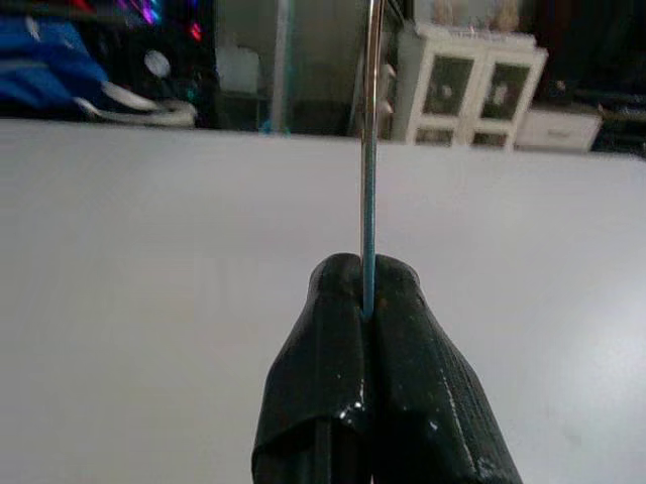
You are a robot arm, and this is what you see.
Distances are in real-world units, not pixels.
the spot at pixel 28,23–the spot at pixel 115,57 distance:
8.6 inches
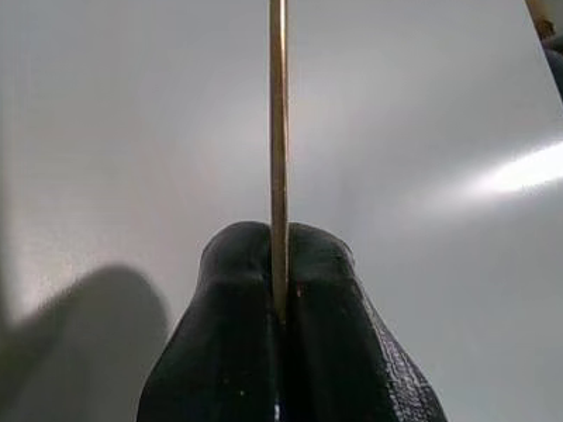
the spot at pixel 7,380–the spot at pixel 199,294 distance:
1.4 inches
